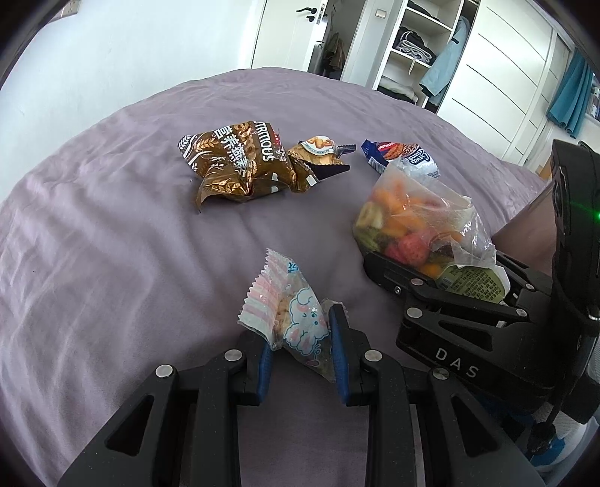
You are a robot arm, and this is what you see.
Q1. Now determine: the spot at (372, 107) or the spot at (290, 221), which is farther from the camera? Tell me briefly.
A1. Probably the spot at (372, 107).

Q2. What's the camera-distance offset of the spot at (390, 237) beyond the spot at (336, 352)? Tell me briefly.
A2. 1.9 in, approximately.

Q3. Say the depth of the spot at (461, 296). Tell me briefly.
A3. 3.6 in or so.

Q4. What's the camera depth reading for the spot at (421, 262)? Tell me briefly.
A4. Maybe 4.8 in.

